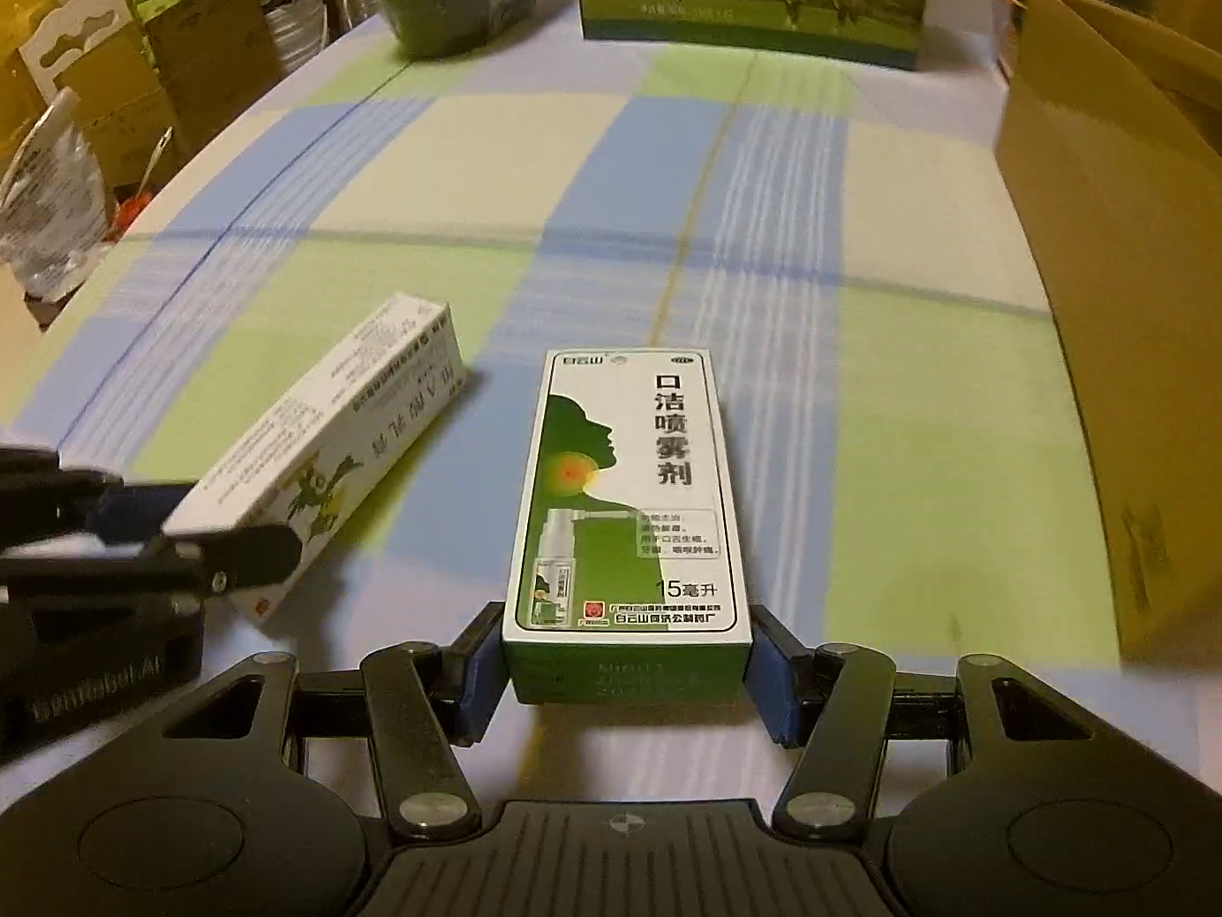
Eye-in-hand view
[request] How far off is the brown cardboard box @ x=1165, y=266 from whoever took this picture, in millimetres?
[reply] Maybe 161 mm.
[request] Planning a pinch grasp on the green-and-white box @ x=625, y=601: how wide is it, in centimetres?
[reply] My estimate is 4.8 cm.
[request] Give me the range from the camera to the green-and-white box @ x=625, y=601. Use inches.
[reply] Somewhere near 5.2 in.
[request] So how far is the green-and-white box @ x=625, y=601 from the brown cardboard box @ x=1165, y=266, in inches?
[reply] ~8.2 in
